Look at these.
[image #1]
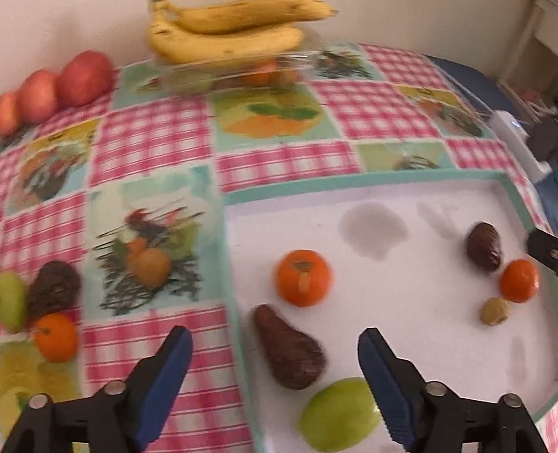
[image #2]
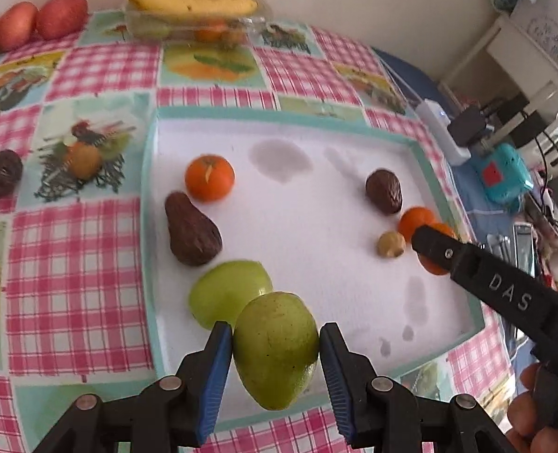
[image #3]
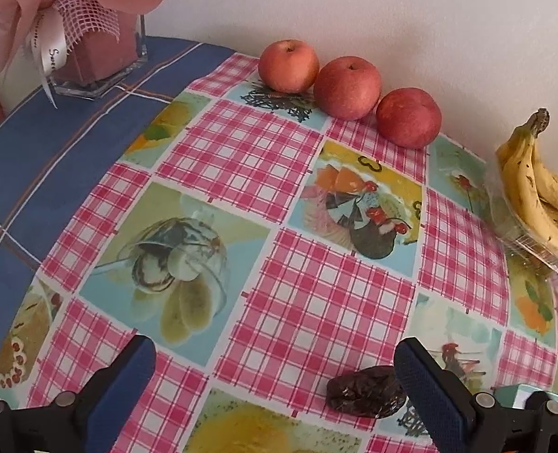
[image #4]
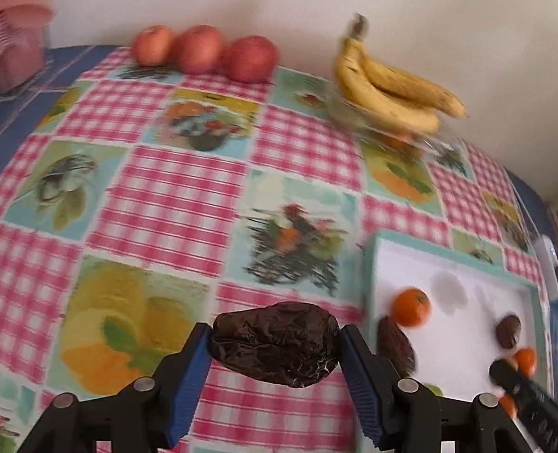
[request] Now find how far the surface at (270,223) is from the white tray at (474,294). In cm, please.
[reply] 25.1 centimeters
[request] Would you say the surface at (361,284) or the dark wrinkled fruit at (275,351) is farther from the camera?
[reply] the surface at (361,284)
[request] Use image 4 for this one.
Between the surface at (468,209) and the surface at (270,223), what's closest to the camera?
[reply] the surface at (270,223)
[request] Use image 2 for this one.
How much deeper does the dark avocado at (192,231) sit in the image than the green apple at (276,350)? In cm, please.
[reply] 7.1 centimeters
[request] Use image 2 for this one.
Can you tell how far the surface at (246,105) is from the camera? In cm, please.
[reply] 27.1 centimeters
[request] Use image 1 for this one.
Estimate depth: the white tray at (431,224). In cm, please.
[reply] 22.6 centimeters
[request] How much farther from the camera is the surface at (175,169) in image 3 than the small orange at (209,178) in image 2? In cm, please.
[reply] 5.5 centimeters
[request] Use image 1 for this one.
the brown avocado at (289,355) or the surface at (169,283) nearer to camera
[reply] the brown avocado at (289,355)
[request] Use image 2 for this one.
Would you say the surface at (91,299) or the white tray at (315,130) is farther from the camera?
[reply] the white tray at (315,130)
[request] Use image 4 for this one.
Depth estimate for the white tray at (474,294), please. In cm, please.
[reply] 27.5 centimeters
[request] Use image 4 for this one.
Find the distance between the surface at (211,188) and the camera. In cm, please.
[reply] 26.5 centimeters
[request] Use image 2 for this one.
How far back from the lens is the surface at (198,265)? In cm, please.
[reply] 17.6 centimeters
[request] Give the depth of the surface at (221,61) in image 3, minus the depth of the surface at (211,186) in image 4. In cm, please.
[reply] 8.9 centimeters
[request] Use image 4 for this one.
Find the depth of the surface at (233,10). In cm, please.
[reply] 36.0 centimeters
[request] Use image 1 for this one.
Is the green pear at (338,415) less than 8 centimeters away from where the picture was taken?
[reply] no
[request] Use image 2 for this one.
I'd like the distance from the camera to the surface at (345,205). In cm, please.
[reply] 26.0 centimeters
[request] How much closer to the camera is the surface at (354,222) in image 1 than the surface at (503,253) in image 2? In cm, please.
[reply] 11.3 centimeters
